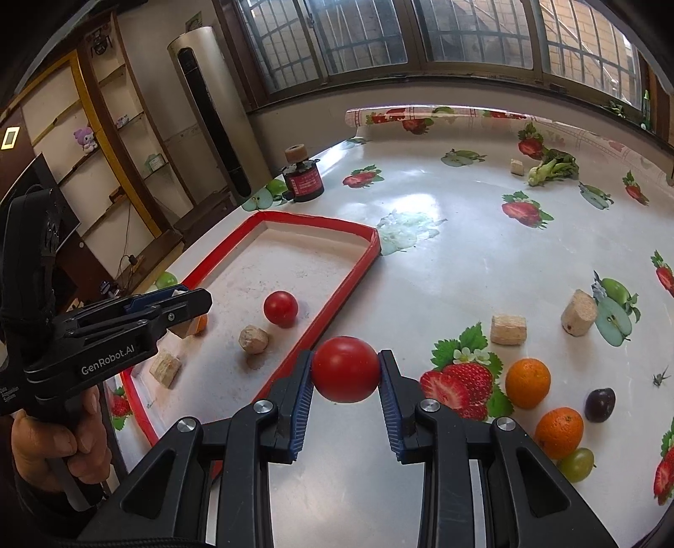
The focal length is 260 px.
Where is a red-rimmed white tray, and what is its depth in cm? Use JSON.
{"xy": [316, 259], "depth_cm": 29.1}
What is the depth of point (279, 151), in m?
1.844
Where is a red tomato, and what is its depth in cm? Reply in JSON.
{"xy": [345, 364], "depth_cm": 9.8}
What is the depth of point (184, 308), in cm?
15.4
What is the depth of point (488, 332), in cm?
18.5
